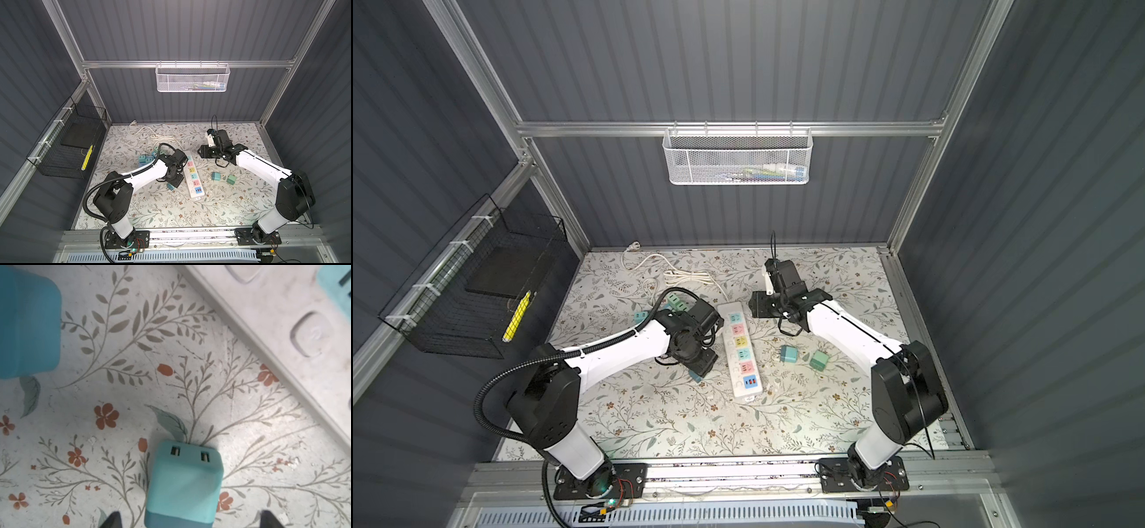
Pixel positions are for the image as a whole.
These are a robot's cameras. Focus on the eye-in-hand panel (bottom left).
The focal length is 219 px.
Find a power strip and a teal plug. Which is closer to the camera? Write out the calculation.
Power strip: pixel (299, 289), depth ~ 9.2 cm
Teal plug: pixel (182, 485), depth ~ 12.2 cm
Depths: 9.2 < 12.2
Closer to the camera: power strip
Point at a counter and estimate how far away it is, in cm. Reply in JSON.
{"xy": [114, 380], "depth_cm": 13.5}
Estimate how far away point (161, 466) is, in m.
0.12
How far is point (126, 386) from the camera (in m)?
0.14
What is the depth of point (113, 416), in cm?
14.0
